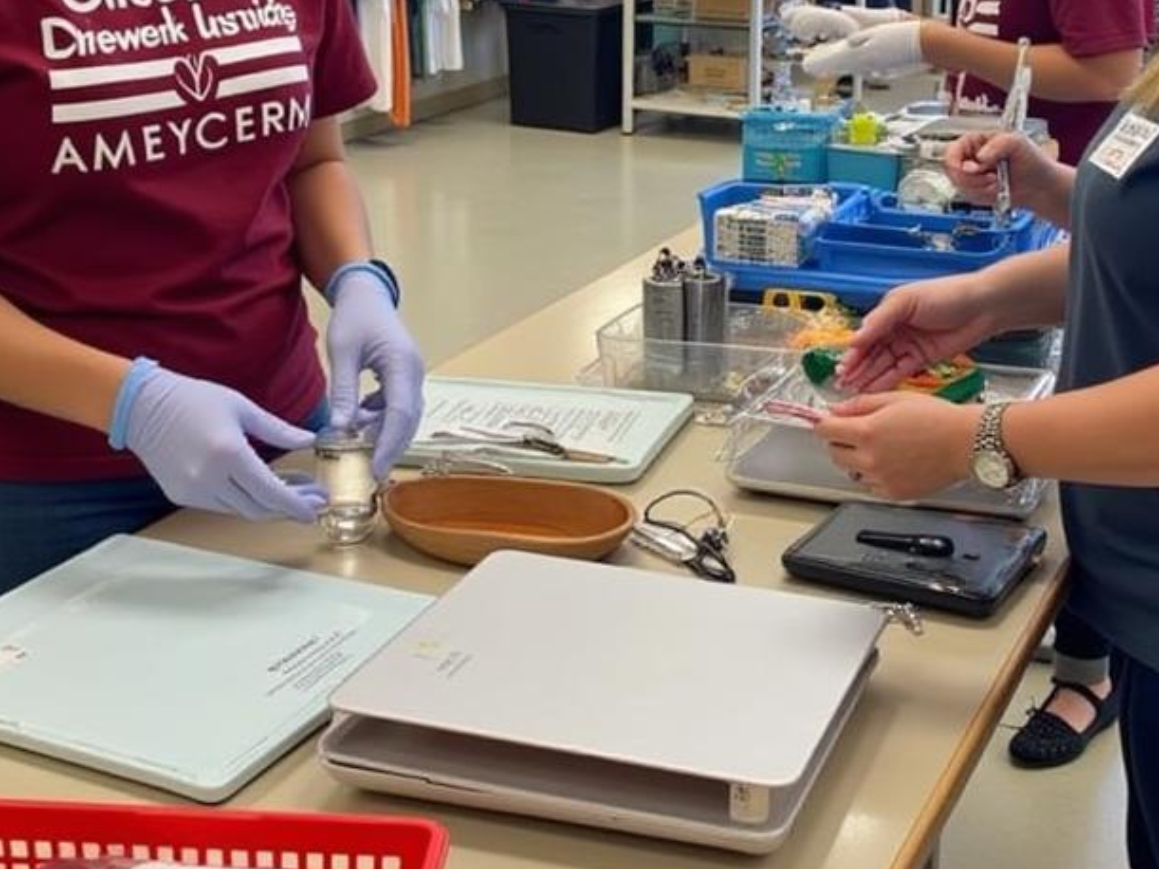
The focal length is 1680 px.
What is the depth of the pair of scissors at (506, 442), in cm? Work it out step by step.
Opposite edges: (418, 443), (611, 455)
Physical span parallel to the image plane ≈ 19.3 cm
Apparent span = √((611 - 418)² + (455 - 443)²) = 193 px
Distance = focal length × physical span / apparent span = 1680 × 19.3 / 193 = 168.0 cm
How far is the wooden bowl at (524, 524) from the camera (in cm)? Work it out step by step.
Opposite edges: (382, 519), (636, 519)
Physical span parallel to the image plane ≈ 22.7 cm
Apparent span = 636 - 382 = 254 px
Distance = focal length × physical span / apparent span = 1680 × 22.7 / 254 = 150.1 cm
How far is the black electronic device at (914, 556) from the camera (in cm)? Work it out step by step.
Opposite edges: (792, 544), (1031, 574)
Physical span parallel to the image plane ≈ 20.6 cm
Apparent span = √((1031 - 792)² + (574 - 544)²) = 241 px
Distance = focal length × physical span / apparent span = 1680 × 20.6 / 241 = 143.6 cm
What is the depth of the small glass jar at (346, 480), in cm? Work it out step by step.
Opposite edges: (341, 430), (354, 545)
Physical span parallel to the image plane ≈ 10.2 cm
Apparent span = √((354 - 341)² + (545 - 430)²) = 116 px
Distance = focal length × physical span / apparent span = 1680 × 10.2 / 116 = 147.7 cm
